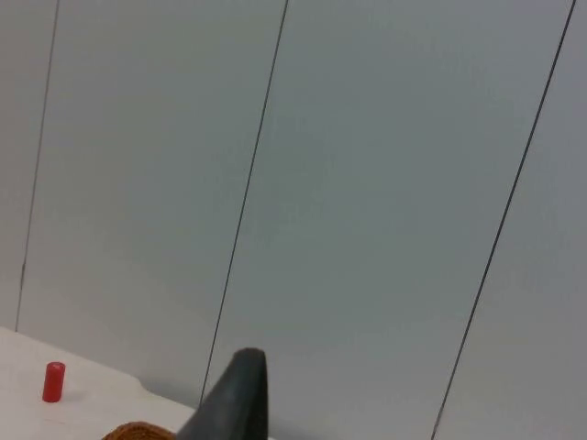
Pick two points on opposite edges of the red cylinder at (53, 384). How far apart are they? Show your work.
Physical size ≈ 6.8 cm
Edge pixels: (51, 401), (56, 362)
Apparent size = √((56 − 51)² + (401 − 362)²) = 39 px
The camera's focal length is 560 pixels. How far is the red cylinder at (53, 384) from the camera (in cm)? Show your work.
Distance from the camera = focal length × physical size / apparent size = 560 × 6.8 / 39 = 97.6 cm
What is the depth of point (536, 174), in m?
0.808
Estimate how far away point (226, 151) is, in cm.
94.5
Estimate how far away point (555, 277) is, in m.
0.824
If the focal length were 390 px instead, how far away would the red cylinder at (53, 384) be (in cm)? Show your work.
Distance from the camera = focal length × physical size / apparent size = 390 × 6.8 / 39 = 68.0 cm
